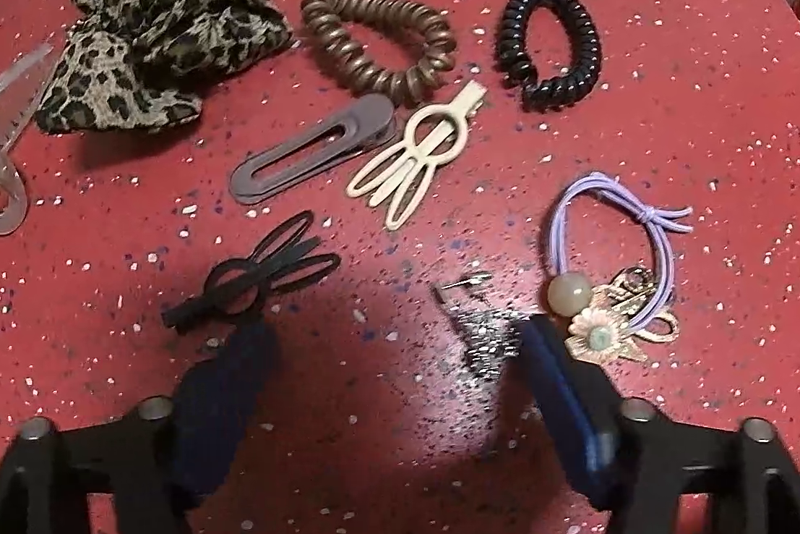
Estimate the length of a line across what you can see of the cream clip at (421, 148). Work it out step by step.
Real span ≈ 5.3 cm
Endpoints: (372, 207), (478, 83)
Span in pixels = √((478 - 372)² + (207 - 83)²) = 163 px
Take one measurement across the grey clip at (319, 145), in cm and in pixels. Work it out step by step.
Real span ≈ 5.8 cm
Endpoints: (230, 190), (394, 108)
Span in pixels = √((394 - 230)² + (190 - 108)²) = 183 px
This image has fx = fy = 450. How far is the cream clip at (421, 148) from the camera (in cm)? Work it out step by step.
Distance = focal length · real span / span in pixels = 450 · 5.3 / 163 = 14.6 cm
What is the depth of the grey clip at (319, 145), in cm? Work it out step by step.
Distance = focal length · real span / span in pixels = 450 · 5.8 / 183 = 14.3 cm
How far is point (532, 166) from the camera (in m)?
0.143
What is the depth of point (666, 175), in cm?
14.4
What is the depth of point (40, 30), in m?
0.166
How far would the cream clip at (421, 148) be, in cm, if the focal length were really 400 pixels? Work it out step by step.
Distance = focal length · real span / span in pixels = 400 · 5.3 / 163 = 13.0 cm
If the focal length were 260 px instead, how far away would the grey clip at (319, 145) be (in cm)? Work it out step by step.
Distance = focal length · real span / span in pixels = 260 · 5.8 / 183 = 8.2 cm
